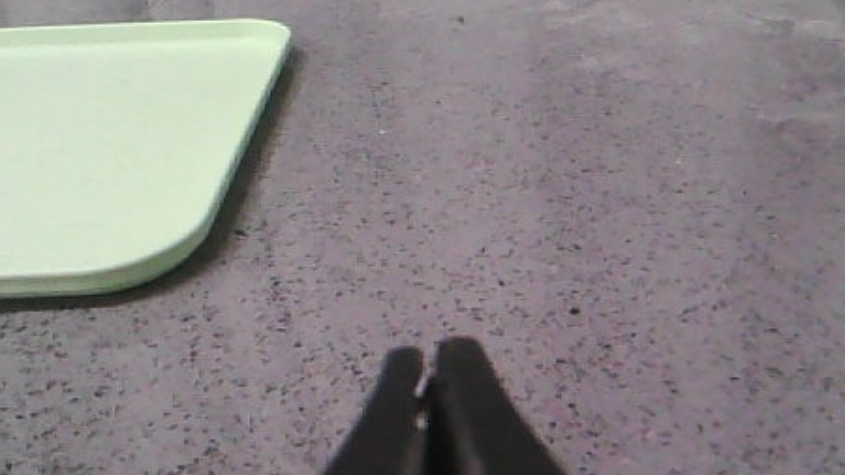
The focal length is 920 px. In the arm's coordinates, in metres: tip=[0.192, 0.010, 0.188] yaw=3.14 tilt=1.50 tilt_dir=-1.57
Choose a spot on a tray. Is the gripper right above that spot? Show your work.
Tray: pixel (47, 158)
Where the gripper would land: below the image
Offset right in the image ≈ -0.172 m
Offset up in the image ≈ 0.262 m
Image right, in the arm's axes = (cos(yaw), sin(yaw)) = (cos(3.14), sin(3.14)) = (-1.000, 0.002)
Image up, in the arm's axes = (-sin(yaw), cos(yaw)) = (-0.002, -1.000)
Move = offset right × image right + offset up × image up = -0.172 × (-1.000, 0.002) + 0.262 × (-0.002, -1.000) = (0.171, -0.262) m
Target = tip + move = (0.192, 0.010) + (0.171, -0.262) = (0.363, -0.252) m
Distance to move = √(0.171² + (-0.262)²) = 0.313 m
Lined up (within 0.02 m)? 0.313 ≥ 0.02, so no
